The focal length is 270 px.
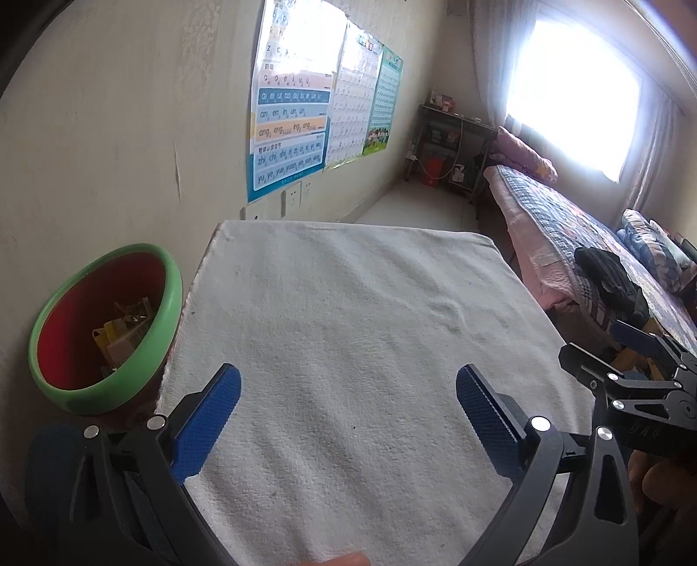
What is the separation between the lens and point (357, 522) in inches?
5.77

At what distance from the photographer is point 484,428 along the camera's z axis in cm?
7.7

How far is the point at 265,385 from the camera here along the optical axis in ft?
0.734

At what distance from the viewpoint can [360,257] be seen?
1.306ft

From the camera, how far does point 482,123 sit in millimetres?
1717

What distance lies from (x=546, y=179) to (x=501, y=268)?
188.9cm

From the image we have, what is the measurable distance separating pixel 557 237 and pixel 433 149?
1.943 m

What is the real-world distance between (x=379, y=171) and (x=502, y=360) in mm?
1487

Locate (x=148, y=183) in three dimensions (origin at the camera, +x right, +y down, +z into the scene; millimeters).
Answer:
(-334, -184, 325)

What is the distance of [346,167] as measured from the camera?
3.485 ft

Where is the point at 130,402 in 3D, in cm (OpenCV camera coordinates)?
(-21.8, 10.9, 18.3)

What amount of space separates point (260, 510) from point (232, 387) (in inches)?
5.03

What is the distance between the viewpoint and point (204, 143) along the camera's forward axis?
1.298ft

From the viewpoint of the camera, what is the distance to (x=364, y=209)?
1506mm

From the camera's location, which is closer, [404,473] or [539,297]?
[404,473]

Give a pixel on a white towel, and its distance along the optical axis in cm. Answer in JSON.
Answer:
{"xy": [349, 327], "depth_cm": 29.3}

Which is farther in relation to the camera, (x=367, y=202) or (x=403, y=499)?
(x=367, y=202)

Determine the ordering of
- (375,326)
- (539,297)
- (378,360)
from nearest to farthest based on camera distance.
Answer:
(378,360), (375,326), (539,297)
